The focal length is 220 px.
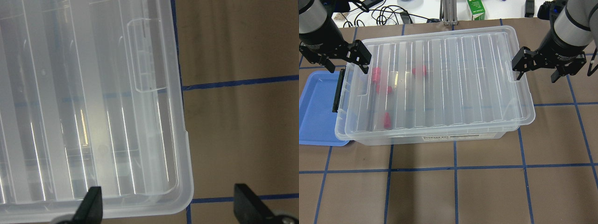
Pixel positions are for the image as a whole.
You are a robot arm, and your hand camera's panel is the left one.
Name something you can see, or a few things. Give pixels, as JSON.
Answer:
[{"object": "notch", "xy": [145, 56]}]

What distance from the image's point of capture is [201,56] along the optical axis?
0.425m

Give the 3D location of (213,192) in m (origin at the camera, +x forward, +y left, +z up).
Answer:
(0.452, -0.131, -0.169)

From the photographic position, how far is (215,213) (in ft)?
1.496

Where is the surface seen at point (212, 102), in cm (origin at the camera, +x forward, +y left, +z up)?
(43.3, -12.4, 1.9)

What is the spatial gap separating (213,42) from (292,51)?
0.149 metres

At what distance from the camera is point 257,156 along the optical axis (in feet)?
1.432

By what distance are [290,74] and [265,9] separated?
0.132 metres

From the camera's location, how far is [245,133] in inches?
17.07

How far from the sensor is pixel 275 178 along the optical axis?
17.24 inches

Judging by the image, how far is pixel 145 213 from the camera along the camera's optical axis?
0.358m

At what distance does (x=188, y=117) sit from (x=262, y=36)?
0.683ft

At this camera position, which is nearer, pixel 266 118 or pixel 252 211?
pixel 252 211

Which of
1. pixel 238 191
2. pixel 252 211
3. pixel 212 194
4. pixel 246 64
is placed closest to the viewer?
pixel 252 211

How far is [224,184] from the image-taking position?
0.448 meters

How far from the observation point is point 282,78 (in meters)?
0.417

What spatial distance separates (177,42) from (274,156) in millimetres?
299

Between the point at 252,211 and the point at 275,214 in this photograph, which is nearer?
the point at 252,211
